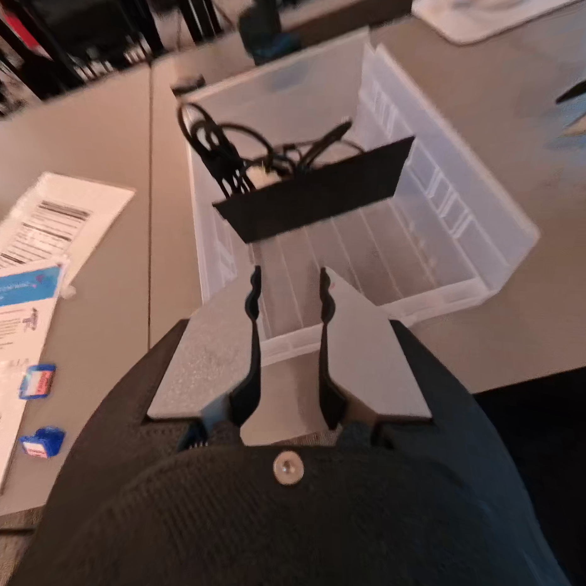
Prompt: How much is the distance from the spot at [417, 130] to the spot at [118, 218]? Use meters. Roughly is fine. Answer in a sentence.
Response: Measured in 3D, the distance from the spot at [417, 130] to the spot at [118, 218] is 0.40 meters.

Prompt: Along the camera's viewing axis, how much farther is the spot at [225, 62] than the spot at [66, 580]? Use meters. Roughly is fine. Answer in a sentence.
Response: Relative to the spot at [66, 580], the spot at [225, 62] is further back by 0.45 meters.

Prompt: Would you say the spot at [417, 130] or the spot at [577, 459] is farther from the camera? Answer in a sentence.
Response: Seen from the camera, of the spot at [417, 130] and the spot at [577, 459] the further one is the spot at [577, 459].

